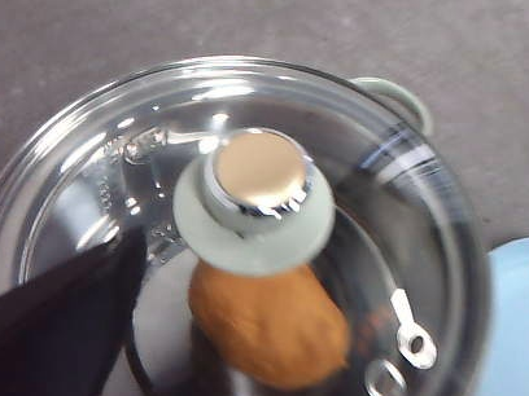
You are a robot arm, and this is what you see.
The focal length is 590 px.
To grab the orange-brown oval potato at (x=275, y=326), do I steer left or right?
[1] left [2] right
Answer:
[1] left
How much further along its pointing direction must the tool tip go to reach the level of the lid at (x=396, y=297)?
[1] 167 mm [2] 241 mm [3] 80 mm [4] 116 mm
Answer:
[1] 167 mm
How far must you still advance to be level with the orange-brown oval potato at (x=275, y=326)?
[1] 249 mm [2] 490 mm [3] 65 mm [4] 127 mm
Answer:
[4] 127 mm
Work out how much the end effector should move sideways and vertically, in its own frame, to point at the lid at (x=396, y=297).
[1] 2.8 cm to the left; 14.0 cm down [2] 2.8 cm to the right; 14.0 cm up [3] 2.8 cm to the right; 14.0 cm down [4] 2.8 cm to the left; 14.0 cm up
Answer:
[3] 2.8 cm to the right; 14.0 cm down
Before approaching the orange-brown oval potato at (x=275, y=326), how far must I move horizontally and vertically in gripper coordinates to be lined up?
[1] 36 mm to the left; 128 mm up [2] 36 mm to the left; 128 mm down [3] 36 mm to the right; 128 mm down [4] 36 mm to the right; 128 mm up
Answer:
[2] 36 mm to the left; 128 mm down
